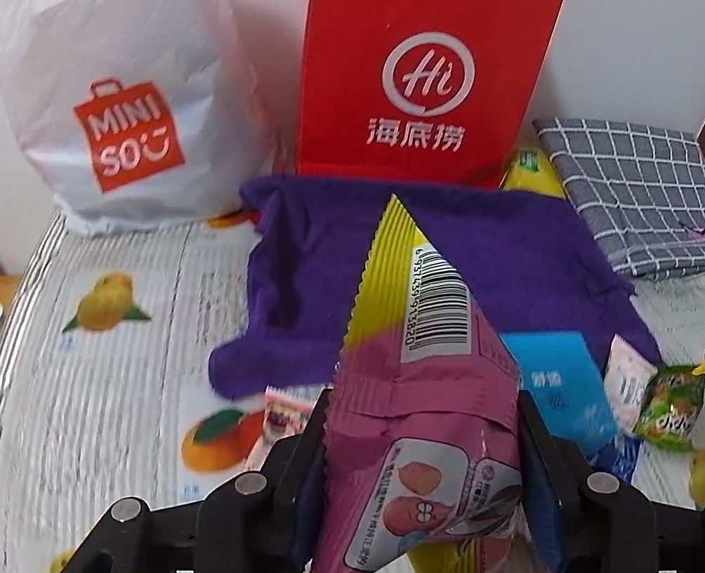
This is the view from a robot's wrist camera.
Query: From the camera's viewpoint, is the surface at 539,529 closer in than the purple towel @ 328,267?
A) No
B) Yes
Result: B
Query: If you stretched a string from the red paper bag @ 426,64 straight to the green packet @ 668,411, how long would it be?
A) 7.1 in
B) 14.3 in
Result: B
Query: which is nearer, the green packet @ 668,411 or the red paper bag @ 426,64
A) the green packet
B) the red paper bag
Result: A
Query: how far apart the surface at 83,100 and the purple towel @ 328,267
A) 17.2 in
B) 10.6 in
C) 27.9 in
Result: B
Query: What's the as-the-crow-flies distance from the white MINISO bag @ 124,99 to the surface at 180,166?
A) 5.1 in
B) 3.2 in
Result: B
